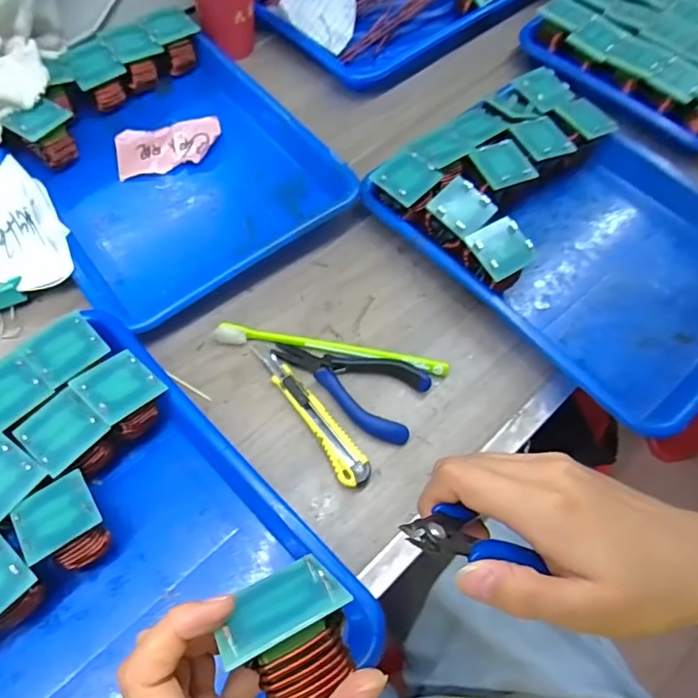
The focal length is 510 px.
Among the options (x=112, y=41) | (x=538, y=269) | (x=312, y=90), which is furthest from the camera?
(x=312, y=90)

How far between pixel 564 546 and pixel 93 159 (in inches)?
21.09

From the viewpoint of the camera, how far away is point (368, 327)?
1.452 ft

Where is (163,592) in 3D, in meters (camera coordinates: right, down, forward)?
(-0.123, 0.162, 0.319)

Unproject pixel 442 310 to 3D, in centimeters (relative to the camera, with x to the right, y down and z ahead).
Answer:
(7.9, -3.0, 45.7)

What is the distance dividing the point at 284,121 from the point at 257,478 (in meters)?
0.365

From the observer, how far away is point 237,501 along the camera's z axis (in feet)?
1.146

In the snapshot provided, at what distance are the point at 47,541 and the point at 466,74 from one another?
646 millimetres

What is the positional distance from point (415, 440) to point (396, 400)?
0.117 ft

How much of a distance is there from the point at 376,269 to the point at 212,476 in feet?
0.769

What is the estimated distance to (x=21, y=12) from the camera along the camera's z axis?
476mm

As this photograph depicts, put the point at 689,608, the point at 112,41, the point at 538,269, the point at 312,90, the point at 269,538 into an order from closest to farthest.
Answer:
the point at 689,608 → the point at 269,538 → the point at 538,269 → the point at 112,41 → the point at 312,90

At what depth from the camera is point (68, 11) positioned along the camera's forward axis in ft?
1.785

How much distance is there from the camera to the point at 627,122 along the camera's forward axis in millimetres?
600

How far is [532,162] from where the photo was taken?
0.500 meters

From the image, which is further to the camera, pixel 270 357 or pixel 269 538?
pixel 270 357

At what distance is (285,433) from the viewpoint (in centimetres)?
38.7

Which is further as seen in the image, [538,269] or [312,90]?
[312,90]

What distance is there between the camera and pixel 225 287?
17.93 inches

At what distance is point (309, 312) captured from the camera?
0.446 m

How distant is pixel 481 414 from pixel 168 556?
0.258 metres

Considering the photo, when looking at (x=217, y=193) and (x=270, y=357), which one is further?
(x=217, y=193)

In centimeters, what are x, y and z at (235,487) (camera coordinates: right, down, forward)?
(-8.1, 9.9, 34.9)
